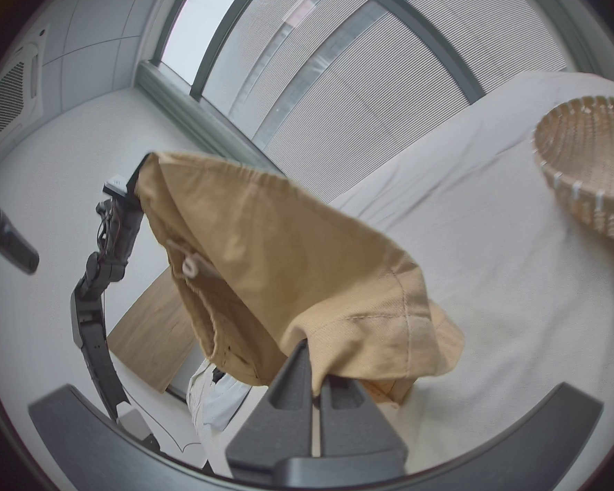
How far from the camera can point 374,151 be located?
109.1 cm

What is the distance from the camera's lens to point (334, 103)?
99.7 cm

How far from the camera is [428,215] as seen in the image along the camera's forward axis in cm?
34.2

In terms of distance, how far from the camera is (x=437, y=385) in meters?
0.13

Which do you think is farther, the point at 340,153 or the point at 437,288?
the point at 340,153

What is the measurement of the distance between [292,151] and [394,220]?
3.910 feet

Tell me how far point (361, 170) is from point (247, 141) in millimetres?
987

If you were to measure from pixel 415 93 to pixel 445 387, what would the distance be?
133.4 centimetres

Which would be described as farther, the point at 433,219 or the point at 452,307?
the point at 433,219

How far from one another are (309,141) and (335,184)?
38.5 centimetres

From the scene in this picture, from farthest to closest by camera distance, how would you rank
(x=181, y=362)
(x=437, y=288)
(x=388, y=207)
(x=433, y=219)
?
(x=181, y=362) > (x=388, y=207) > (x=433, y=219) > (x=437, y=288)

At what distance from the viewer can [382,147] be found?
1.05 metres

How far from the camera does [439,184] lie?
14.84 inches

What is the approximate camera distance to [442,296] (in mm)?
204

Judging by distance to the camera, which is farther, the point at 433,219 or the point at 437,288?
the point at 433,219

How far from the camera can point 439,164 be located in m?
0.44

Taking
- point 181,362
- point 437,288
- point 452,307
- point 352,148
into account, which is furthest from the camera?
point 352,148

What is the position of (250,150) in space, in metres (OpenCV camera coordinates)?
(-0.450, -0.749, 1.290)

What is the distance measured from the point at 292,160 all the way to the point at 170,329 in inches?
56.49

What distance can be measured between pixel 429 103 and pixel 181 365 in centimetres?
203.1

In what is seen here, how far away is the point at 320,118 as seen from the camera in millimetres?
1095

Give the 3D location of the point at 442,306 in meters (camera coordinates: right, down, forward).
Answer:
(0.181, 0.081, 0.195)

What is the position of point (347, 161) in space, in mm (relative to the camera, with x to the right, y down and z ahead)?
(294, -613, 1217)
